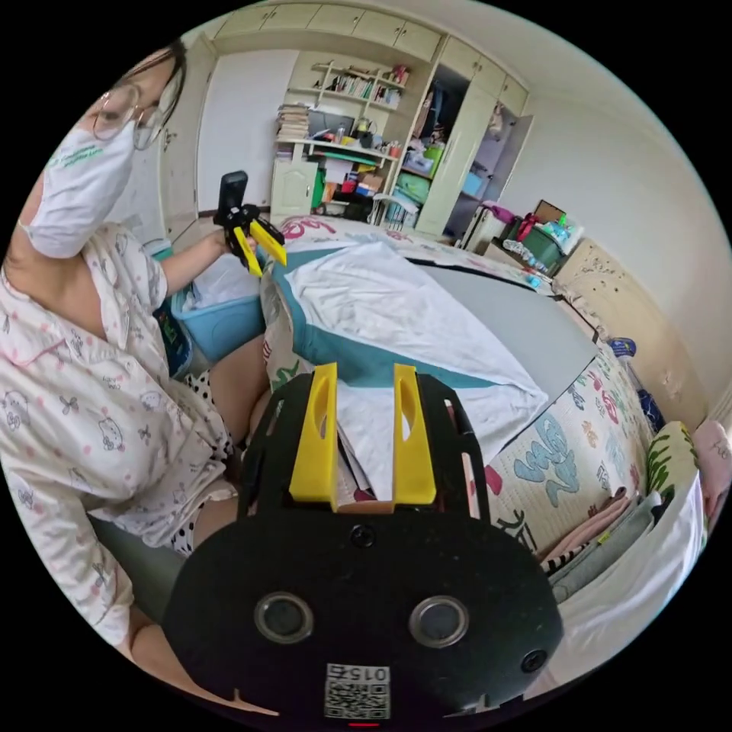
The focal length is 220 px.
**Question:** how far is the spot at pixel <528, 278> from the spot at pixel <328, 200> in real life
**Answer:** Close to 2.52 m.

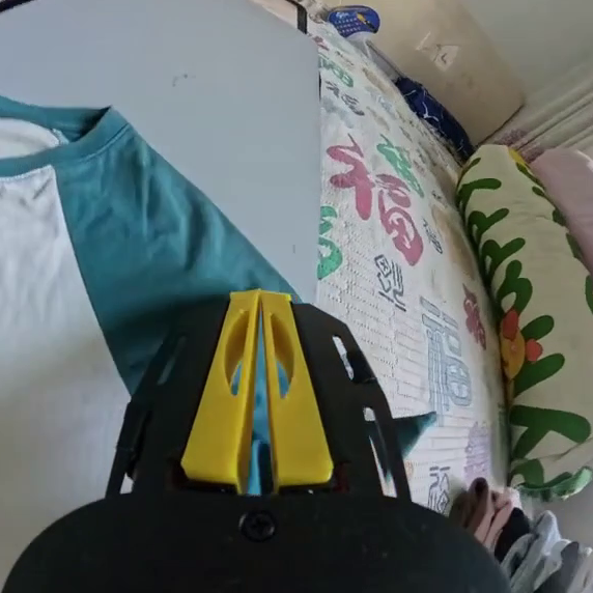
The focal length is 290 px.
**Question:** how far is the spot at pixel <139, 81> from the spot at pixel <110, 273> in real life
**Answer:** Close to 0.21 m.

